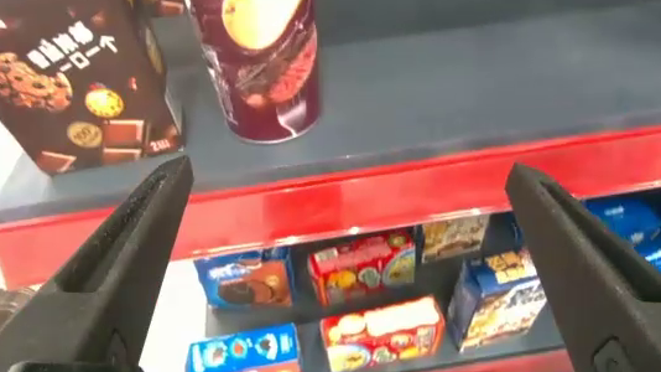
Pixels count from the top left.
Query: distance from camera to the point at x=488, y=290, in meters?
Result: 0.467
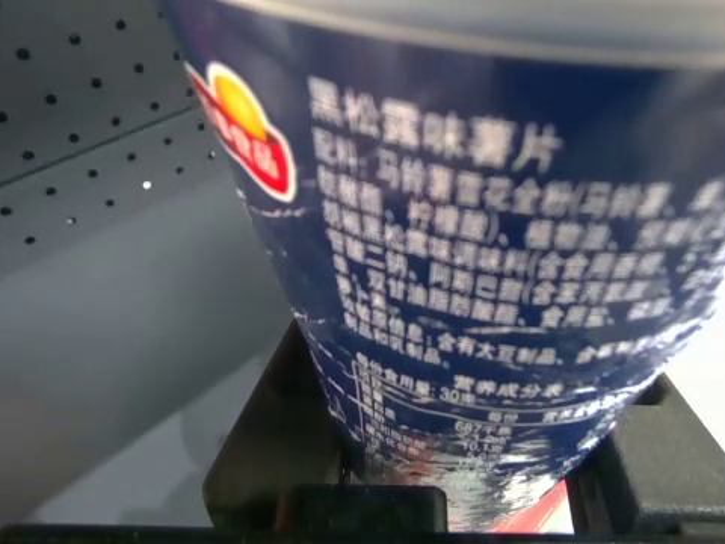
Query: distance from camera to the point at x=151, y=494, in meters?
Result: 0.233
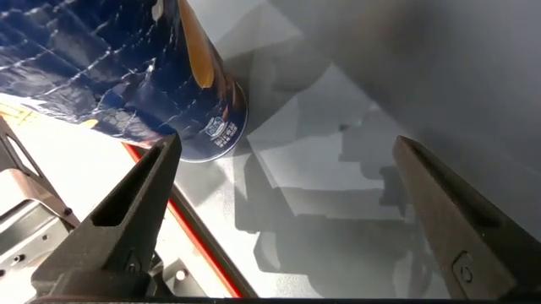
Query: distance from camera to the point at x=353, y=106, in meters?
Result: 0.197
